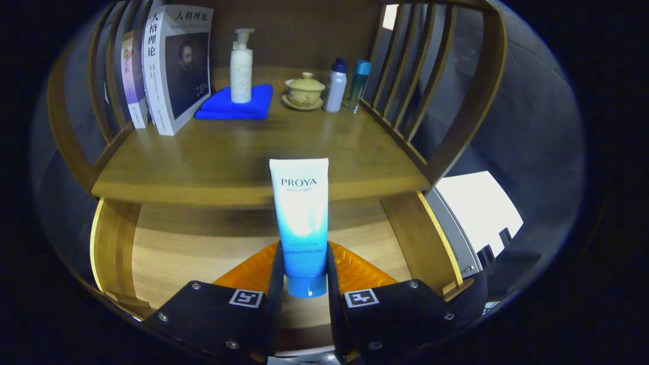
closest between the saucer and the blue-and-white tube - The blue-and-white tube
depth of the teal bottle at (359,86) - 37 centimetres
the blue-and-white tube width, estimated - 3 centimetres
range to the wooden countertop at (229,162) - 23 centimetres
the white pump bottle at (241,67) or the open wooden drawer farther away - The white pump bottle
